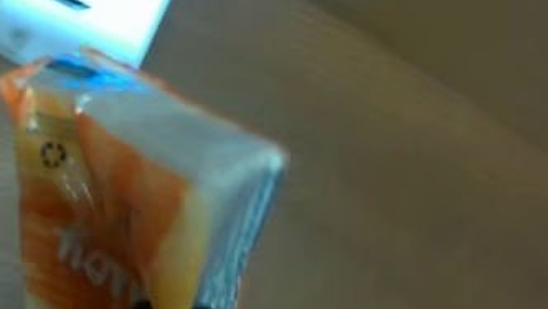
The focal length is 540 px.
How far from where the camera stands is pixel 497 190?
0.460 metres

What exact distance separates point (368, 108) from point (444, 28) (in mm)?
99

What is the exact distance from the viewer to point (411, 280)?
409 mm

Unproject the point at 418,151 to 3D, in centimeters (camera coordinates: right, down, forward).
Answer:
(10.8, -0.3, 43.6)

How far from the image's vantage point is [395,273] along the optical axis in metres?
0.405

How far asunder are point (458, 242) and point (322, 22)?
19.5cm

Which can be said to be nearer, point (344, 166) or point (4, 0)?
point (4, 0)

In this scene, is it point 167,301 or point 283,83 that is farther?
point 283,83

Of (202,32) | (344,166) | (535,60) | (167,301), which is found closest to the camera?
(167,301)

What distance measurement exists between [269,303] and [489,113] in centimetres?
24.9

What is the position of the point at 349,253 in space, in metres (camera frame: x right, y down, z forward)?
(0.050, 0.069, 0.392)

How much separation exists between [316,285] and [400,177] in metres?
0.107

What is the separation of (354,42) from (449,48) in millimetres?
87

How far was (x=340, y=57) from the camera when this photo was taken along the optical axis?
42.3 cm

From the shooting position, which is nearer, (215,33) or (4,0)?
(4,0)

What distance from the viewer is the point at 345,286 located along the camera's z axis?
1.265 feet

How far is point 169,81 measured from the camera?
1.177 feet

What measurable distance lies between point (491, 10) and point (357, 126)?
132mm

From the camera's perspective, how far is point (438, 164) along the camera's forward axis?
44.1 centimetres

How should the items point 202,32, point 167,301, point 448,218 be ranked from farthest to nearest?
point 448,218, point 202,32, point 167,301

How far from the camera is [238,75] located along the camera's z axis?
0.382m

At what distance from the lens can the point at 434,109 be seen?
1.478 ft

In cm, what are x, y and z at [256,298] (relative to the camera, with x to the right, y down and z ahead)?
(-1.3, 9.4, 35.6)
